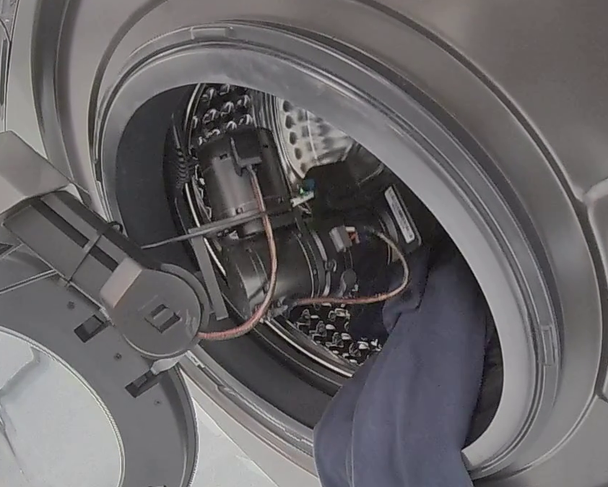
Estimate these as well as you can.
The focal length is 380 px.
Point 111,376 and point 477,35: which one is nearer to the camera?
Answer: Point 477,35.
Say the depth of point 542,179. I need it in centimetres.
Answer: Approximately 9.5 cm.
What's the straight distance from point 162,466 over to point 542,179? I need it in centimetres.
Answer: Approximately 43.9 cm.
